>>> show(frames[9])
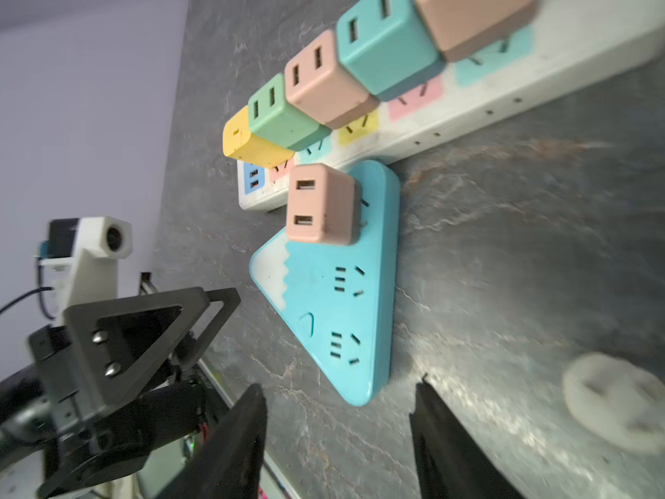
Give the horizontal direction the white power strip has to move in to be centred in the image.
Left.
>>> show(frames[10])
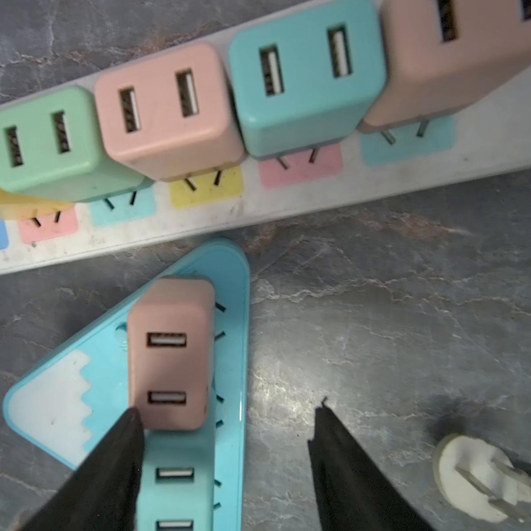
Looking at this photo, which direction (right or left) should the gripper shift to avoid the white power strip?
Left.
